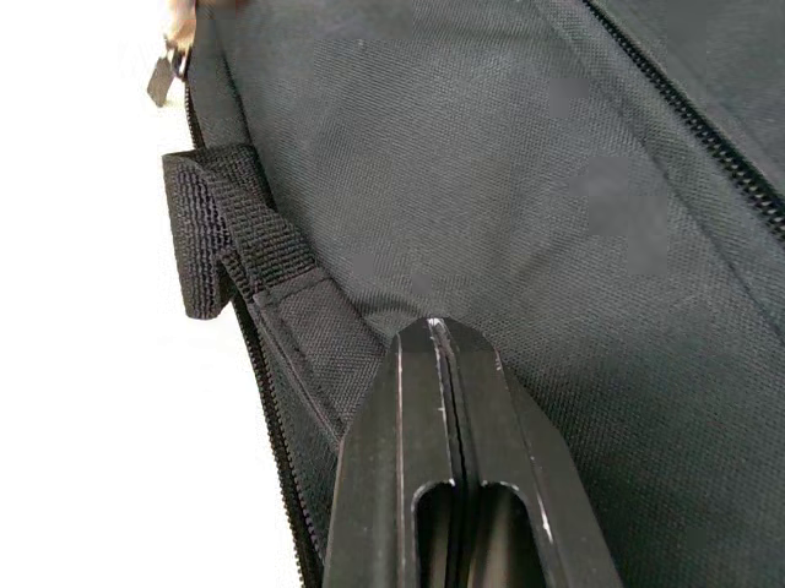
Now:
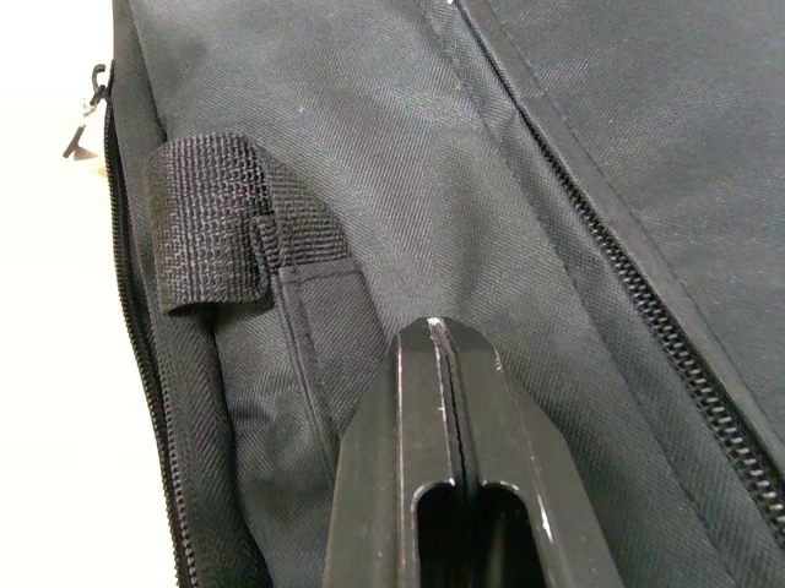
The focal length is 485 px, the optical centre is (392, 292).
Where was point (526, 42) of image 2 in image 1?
out of view
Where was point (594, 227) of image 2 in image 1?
[690, 122]
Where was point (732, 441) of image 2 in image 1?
out of view
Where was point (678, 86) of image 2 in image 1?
out of view
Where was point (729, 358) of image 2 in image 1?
out of view
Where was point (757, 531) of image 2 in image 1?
out of view
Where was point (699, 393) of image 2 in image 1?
out of view
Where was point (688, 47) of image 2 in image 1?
out of view
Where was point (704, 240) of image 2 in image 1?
out of view
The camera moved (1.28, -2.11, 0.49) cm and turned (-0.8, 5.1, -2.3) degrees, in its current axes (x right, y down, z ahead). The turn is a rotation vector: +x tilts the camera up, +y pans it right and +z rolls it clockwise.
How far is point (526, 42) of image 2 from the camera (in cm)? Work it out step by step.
Match in image 1: out of view, so can't triangulate
Depth: about 12.3 cm
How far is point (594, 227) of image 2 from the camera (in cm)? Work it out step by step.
Match in image 1: (690, 122)
Lens distortion: small
With the camera's turn undone = (690, 122) rotated by (0.8, -5.1, 2.3) degrees = (641, 134)
Shift in y = 134 - 227 = -93 px
Pixels from centre = 134 - 292 = -158 px
Depth = (focal length * move down - pixels from centre * move ahead) / shift = (485 * (-2.11) - (-158) * 0.49) / (-93) = (-1023.35 - (-77.42)) / (-93) = -945.93 / (-93) = 10.2 cm
